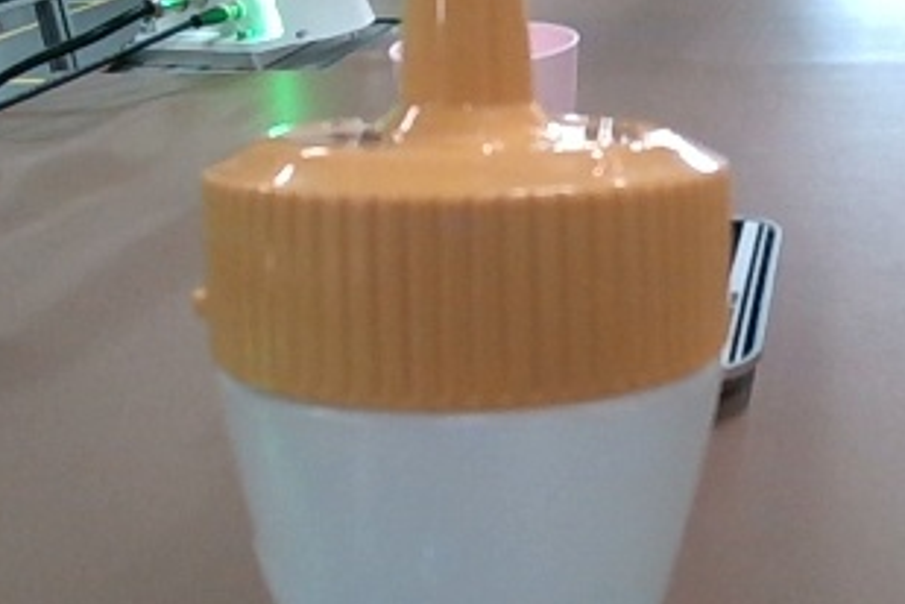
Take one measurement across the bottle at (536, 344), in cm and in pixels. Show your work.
Physical span ≈ 4.6 cm
Edge pixels: (208, 329), (717, 353)
Span in pixels = √((717 − 208)² + (353 − 329)²) = 510 px
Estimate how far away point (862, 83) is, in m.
0.814
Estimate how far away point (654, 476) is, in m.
0.102
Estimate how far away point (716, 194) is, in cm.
10.2
